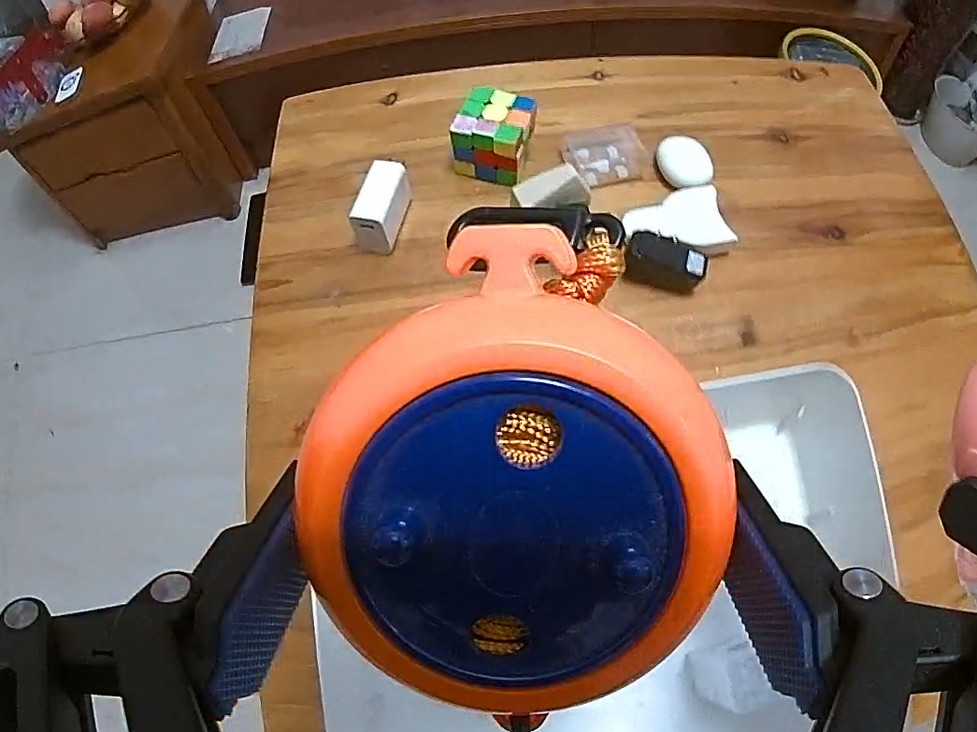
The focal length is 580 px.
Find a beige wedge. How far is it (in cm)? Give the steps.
Pixel: (552, 186)
Endpoints: (514, 186), (585, 184)
Size in pixels = sqrt((585 - 514)**2 + (186 - 184)**2) = 71 px
Actual size ~ 5.3 cm
Distance = focal length * actual size / size in pixels = 580 * 5.3 / 71 = 43.3 cm
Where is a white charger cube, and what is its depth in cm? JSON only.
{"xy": [379, 219], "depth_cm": 39.6}
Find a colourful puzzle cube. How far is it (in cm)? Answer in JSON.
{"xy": [493, 133], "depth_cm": 41.6}
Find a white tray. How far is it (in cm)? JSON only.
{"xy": [817, 439], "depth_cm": 32.7}
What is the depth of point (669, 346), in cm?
39.7
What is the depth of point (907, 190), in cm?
46.4
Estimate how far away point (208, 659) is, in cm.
5.9
